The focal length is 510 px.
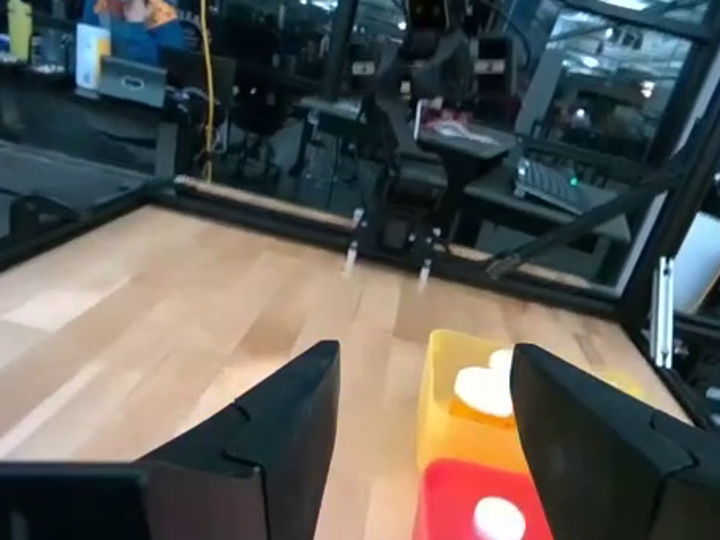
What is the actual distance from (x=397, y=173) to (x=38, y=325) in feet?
1.442

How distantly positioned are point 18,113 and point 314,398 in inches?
157.87

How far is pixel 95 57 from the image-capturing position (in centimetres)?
209.6

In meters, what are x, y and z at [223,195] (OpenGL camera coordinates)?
(-0.216, 0.118, -0.829)

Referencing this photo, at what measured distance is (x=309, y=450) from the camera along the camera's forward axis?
0.251 ft

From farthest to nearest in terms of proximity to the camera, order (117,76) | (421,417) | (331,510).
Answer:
1. (117,76)
2. (421,417)
3. (331,510)

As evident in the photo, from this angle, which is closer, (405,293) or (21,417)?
(21,417)

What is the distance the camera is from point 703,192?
65.6 cm

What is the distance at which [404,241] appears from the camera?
744mm

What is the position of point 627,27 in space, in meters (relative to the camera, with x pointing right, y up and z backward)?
(1.415, 1.280, -2.654)

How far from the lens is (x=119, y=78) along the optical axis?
211.3 centimetres

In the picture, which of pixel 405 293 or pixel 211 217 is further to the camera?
pixel 211 217

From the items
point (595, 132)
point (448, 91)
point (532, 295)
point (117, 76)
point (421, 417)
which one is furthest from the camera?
point (595, 132)

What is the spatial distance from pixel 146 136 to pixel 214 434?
10.090 feet

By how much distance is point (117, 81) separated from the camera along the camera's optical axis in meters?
2.119

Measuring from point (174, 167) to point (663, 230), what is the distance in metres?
2.069

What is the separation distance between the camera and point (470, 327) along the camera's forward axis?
0.621 meters

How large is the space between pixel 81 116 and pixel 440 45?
10.752 feet

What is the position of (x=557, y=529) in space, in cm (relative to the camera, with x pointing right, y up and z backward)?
(3.3, -4.3, -8.2)

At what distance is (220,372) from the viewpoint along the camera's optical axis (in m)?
0.436

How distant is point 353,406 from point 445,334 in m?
0.099

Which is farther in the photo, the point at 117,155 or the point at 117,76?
the point at 117,155

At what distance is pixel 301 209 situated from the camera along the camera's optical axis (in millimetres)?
866
